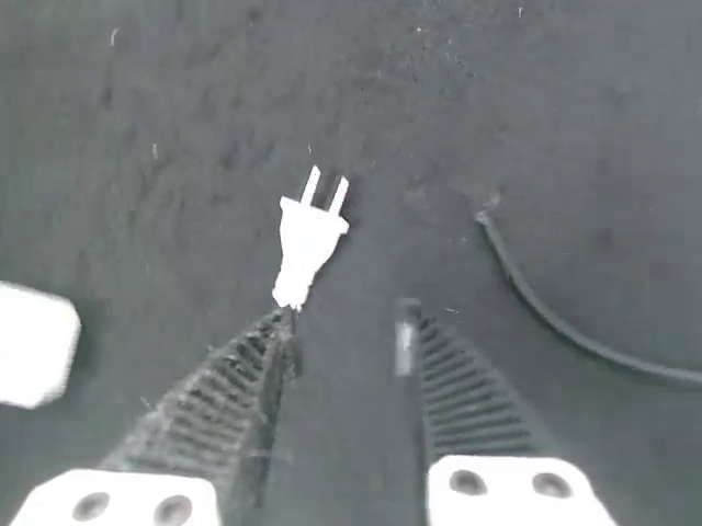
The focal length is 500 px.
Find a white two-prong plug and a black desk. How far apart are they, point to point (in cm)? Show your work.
White two-prong plug: pixel (308, 242), depth ≈ 19.4 cm
Black desk: pixel (527, 99), depth ≈ 21.0 cm
Offset in the image plane ≈ 10.9 cm
Depth offset = 21.0 − 19.4 = 1.6 cm
Distance = √(offset in the image plane² + depth offset²) = √(10.9² + 1.6²) = 11.0 cm
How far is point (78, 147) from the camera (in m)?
0.187
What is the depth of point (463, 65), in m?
0.207
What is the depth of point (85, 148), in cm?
18.8
